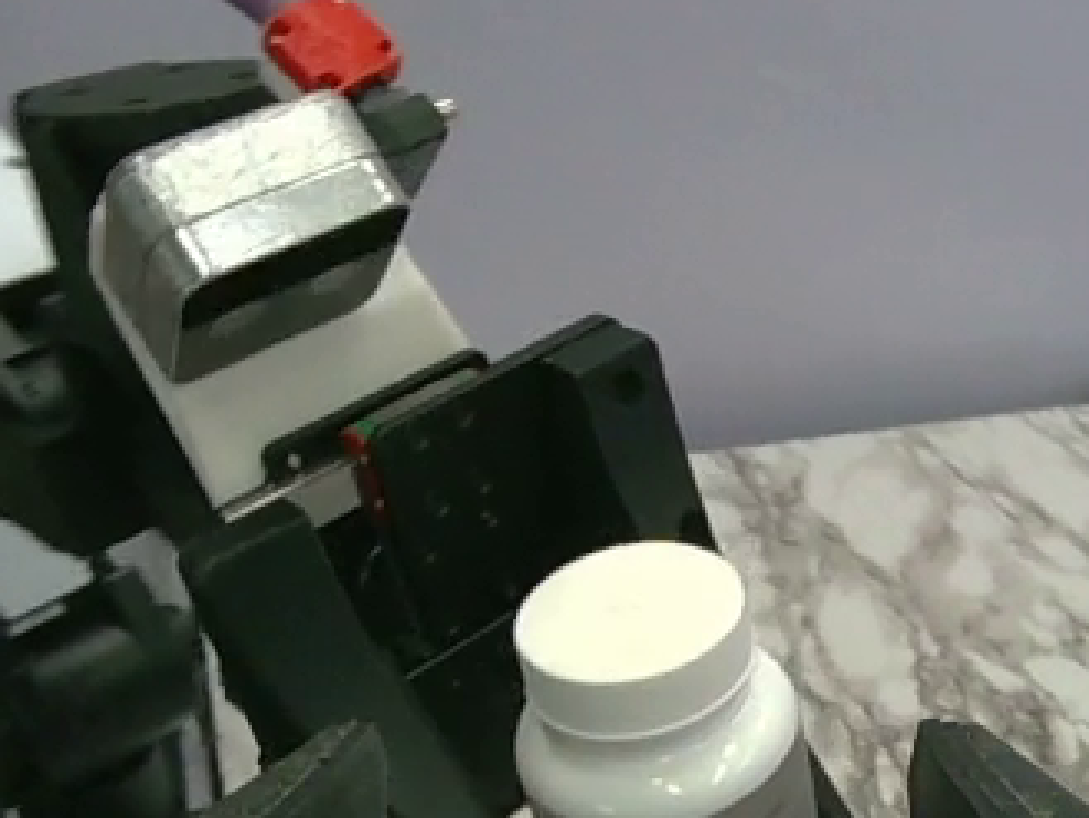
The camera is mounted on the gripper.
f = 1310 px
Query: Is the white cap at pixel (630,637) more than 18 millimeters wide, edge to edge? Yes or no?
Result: yes
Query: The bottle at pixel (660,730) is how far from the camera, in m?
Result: 0.203 meters
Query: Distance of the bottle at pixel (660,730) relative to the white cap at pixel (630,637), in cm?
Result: 1.6 centimeters
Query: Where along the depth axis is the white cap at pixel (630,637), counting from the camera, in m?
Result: 0.207 meters
